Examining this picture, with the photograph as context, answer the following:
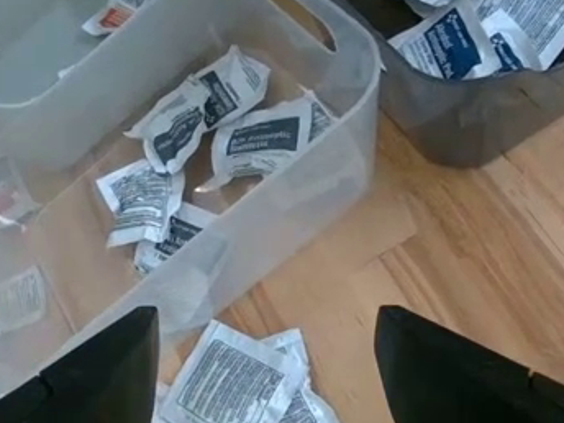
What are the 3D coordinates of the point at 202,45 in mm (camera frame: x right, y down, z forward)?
(-45, -91, 296)

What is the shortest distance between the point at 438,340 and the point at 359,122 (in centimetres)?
11.6

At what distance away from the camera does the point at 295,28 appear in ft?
0.813

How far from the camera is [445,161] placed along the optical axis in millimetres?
248

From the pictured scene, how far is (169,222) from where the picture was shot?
0.862 feet

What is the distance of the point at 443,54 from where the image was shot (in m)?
0.261

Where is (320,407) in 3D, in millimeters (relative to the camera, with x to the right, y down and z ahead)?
(16, 82, 222)

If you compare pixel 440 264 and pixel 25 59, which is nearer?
pixel 440 264

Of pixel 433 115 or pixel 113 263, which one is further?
pixel 113 263

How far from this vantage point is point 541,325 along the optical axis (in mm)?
218

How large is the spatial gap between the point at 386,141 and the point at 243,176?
0.071 m

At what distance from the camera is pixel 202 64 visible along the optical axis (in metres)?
0.302

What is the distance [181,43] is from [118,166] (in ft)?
0.247

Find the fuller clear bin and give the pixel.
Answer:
(350, 135)

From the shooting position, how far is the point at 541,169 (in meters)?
0.242

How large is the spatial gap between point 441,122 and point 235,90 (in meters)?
0.117

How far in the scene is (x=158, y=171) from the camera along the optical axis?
27.4 centimetres

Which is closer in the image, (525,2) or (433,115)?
(433,115)
